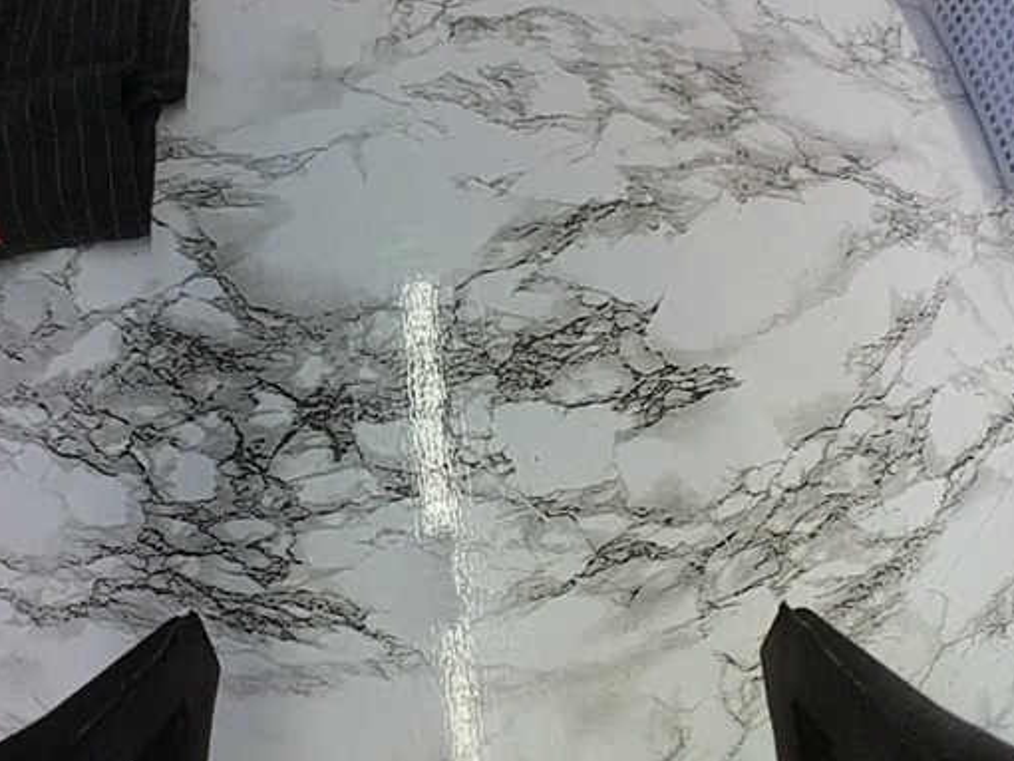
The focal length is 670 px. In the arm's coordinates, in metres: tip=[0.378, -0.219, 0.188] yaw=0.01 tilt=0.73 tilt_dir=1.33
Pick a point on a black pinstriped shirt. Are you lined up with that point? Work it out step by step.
Black pinstriped shirt: pixel (14, 20)
Going straight down, the gripper lands at: (398, 560)
Gap right in the picture ≈ -0.210 m
Gap up in the picture ≈ 0.243 m
Picture right, in the arm's axes = (cos(yaw), sin(yaw)) = (cos(0.01), sin(0.01)) = (1.000, 0.010)
Picture up, in the arm's axes = (-sin(yaw), cos(yaw)) = (-0.010, 1.000)
Move = gap right × picture right + gap up × picture up = -0.210 × (1.000, 0.010) + 0.243 × (-0.010, 1.000) = (-0.212, 0.241) m
Target = tip + move = (0.378, -0.219) + (-0.212, 0.241) = (0.166, 0.022) m
Length of the move = √((-0.212)² + 0.241²) = 0.321 m
Lined up (within 0.02 m)? 0.321 ≥ 0.02, so no
